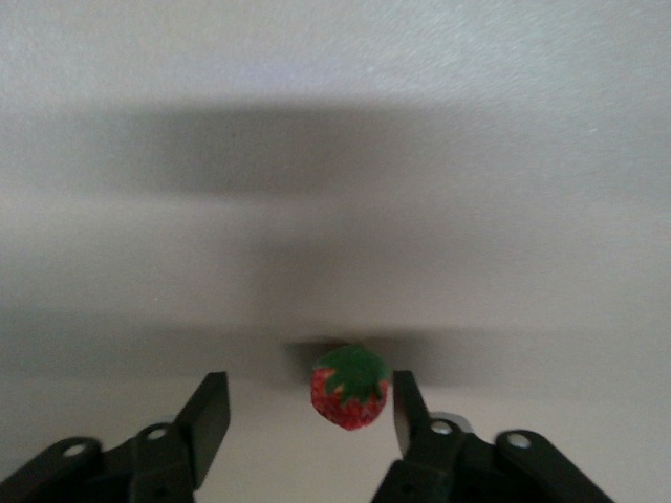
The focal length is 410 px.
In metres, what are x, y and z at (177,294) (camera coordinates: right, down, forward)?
(-0.067, 0.017, 0.169)

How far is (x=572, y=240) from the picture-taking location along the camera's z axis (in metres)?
0.150

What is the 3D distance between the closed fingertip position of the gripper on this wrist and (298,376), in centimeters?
1.7

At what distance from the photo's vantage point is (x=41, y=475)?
0.099 m

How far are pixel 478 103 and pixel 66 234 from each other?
6.50 inches

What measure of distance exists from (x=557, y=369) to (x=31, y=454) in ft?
0.842

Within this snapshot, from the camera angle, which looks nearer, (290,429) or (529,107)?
(529,107)

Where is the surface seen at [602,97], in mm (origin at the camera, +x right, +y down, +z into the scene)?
(88, -52, 133)

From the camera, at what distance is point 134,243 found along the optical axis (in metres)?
0.162

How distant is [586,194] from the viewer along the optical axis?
0.473ft

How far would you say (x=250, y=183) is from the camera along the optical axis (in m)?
0.151

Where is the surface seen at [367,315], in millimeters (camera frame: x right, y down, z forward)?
(12, 26, 166)

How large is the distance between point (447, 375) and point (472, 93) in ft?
0.370

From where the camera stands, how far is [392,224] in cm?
15.3

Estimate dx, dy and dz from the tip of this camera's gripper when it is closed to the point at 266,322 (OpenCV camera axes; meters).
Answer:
(-0.019, -0.031, 0.006)

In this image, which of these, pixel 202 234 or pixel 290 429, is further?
pixel 290 429

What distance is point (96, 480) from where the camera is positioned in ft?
0.338

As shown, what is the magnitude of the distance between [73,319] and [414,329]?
147mm

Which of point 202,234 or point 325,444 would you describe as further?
point 325,444

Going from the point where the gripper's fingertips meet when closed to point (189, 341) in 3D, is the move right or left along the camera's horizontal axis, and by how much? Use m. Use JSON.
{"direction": "left", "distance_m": 0.054}

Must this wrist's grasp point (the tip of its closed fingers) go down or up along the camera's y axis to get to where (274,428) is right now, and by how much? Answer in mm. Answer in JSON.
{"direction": "down", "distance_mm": 22}

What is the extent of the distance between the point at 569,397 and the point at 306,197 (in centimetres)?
14.1

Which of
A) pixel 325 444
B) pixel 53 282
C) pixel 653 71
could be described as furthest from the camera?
pixel 325 444

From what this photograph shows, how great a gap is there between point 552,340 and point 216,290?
0.456ft

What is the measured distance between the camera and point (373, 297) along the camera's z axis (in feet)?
0.536

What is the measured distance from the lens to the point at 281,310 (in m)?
0.168

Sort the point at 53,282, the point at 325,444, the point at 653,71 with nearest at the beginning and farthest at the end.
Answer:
the point at 653,71, the point at 53,282, the point at 325,444
